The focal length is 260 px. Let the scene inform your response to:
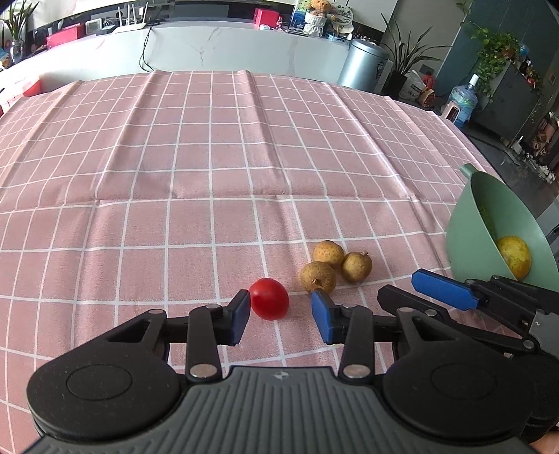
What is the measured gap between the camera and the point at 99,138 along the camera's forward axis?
9.94 inches

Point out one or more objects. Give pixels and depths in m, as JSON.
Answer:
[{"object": "cloth", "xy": [210, 175], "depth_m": 0.250}, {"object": "tomato", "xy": [270, 303], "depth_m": 0.168}]

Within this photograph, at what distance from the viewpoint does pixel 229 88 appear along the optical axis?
1.240 feet

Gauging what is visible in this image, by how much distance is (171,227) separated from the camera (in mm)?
206

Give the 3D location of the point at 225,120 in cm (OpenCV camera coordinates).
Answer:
(-7.2, -14.9, 31.7)

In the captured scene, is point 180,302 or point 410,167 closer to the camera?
point 180,302

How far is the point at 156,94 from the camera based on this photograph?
1.095ft

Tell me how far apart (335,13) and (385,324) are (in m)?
1.99

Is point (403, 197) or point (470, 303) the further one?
point (403, 197)

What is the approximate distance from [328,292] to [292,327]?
3.7 centimetres

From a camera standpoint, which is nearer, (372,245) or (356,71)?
(372,245)

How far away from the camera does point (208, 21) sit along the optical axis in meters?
1.19

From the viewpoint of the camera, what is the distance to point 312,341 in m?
0.18

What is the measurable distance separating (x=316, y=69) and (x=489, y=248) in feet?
5.63

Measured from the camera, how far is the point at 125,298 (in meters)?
0.16

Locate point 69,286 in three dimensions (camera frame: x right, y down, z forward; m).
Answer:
(-0.166, 0.042, 0.152)

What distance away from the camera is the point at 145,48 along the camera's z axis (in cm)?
108.1

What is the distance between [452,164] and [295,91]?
330 millimetres
